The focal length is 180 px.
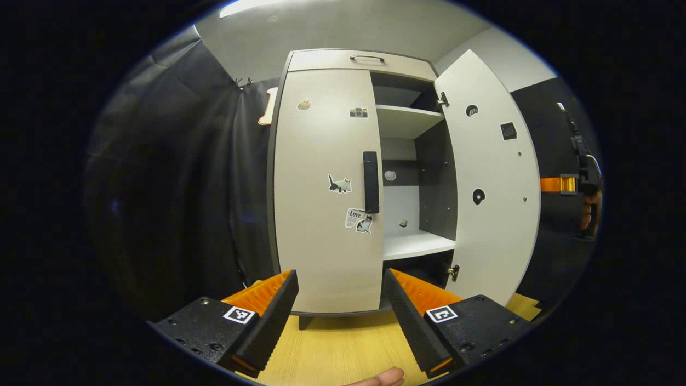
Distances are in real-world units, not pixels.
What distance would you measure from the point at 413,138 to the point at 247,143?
0.800m

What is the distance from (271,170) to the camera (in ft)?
1.211

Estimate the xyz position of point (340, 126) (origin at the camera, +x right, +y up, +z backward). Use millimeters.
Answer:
(-5, 177, -387)

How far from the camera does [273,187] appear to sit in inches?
14.62

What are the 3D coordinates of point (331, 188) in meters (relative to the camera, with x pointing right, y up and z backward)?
(-0.024, 0.012, -0.381)

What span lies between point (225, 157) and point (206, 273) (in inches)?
25.21

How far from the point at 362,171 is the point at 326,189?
9.1 cm

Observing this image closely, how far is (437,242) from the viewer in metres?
0.466

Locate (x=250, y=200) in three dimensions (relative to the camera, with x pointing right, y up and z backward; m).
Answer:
(-0.458, -0.044, -0.779)

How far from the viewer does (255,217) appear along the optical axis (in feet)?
2.565

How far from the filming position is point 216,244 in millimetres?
620

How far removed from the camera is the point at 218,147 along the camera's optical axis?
663mm

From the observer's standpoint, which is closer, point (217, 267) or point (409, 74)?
point (409, 74)

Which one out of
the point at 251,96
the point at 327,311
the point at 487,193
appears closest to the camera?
the point at 487,193

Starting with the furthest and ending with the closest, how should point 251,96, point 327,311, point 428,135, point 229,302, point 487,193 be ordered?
point 251,96 → point 428,135 → point 327,311 → point 487,193 → point 229,302

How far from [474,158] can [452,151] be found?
4.15 inches

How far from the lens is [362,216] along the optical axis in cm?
38.5

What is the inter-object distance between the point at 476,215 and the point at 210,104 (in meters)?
1.078

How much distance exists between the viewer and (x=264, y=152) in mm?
788

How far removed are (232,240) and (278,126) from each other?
28.55 inches

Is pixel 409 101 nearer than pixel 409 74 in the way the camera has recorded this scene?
No

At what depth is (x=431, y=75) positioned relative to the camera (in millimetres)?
415

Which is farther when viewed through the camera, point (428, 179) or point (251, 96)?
point (251, 96)
